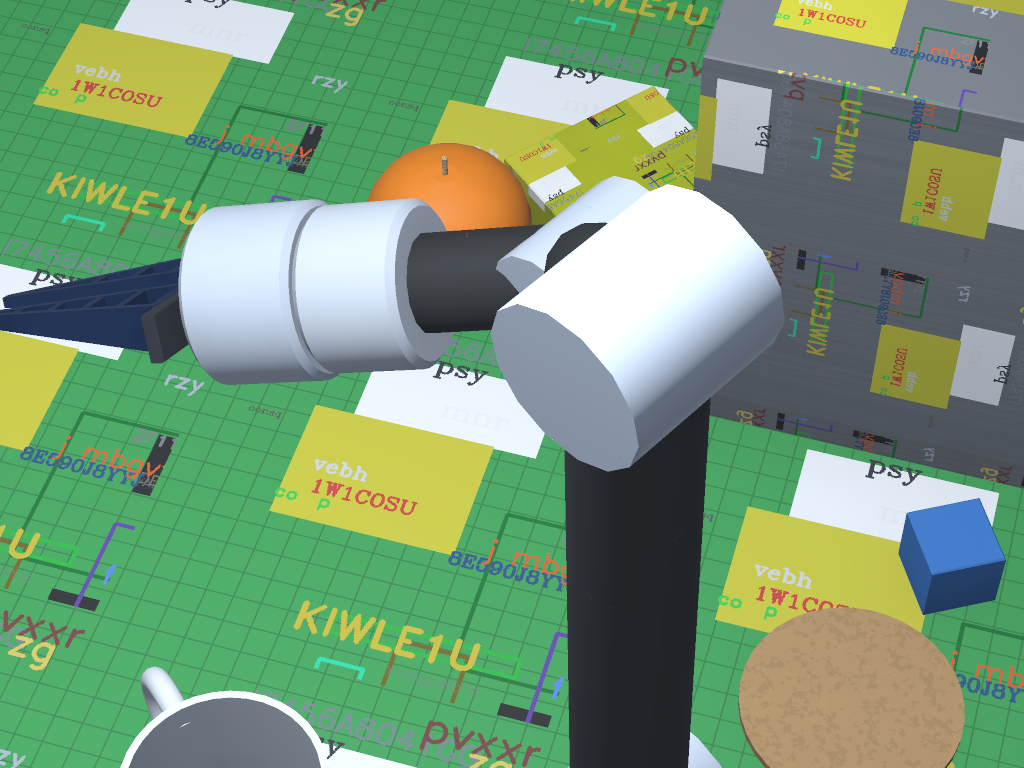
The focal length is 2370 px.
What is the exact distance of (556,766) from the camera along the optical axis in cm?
97.6

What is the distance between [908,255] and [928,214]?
2.7 cm

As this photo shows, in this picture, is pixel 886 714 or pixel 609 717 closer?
pixel 609 717

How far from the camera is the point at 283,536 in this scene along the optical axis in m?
1.048

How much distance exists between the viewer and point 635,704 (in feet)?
2.397

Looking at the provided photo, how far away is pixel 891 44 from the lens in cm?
91.4

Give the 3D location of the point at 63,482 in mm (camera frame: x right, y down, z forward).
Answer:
(-202, 44, 1067)

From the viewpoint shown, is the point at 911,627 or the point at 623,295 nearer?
the point at 623,295

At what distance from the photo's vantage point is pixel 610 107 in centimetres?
116.5

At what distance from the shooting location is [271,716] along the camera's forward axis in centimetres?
91.0

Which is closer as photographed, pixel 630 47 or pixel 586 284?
pixel 586 284

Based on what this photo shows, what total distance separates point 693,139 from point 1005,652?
0.300m

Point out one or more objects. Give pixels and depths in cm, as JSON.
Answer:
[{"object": "block", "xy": [951, 556], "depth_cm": 99.8}]

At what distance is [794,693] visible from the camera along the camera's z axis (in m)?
0.991

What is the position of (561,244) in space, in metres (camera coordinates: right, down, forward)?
(0.017, -0.049, 0.837)

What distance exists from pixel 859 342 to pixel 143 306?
0.304m

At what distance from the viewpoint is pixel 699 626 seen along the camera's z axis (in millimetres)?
1017

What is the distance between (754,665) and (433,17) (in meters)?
0.424
